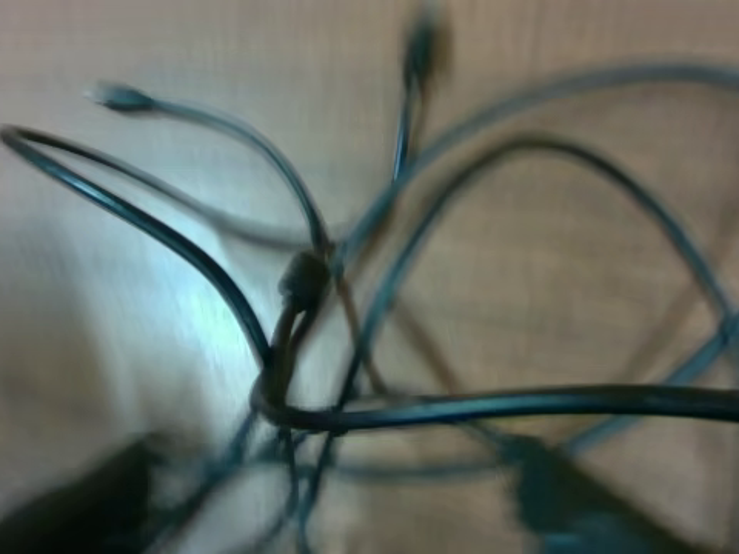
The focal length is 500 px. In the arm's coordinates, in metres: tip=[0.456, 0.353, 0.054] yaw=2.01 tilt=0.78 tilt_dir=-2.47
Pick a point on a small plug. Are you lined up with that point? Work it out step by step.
Small plug: at (123, 99)
Going straight down, the gripper lands at: (388, 453)
Offset right in the picture ≈ -0.116 m
Offset up in the picture ≈ 0.148 m
Picture right, in the arm's axes = (cos(yaw), sin(yaw)) = (cos(2.01), sin(2.01)) = (-0.425, 0.905)
Picture up, in the arm's axes = (-sin(yaw), cos(yaw)) = (-0.905, -0.425)
Move = offset right × picture right + offset up × picture up = -0.116 × (-0.425, 0.905) + 0.148 × (-0.905, -0.425) = (-0.085, -0.168) m
Goal = tip + move = (0.456, 0.353) + (-0.085, -0.168) = (0.371, 0.185) m
Length of the move = √((-0.085)² + (-0.168)²) = 0.188 m
Lined up (within 0.02 m)? 0.188 ≥ 0.02, so no
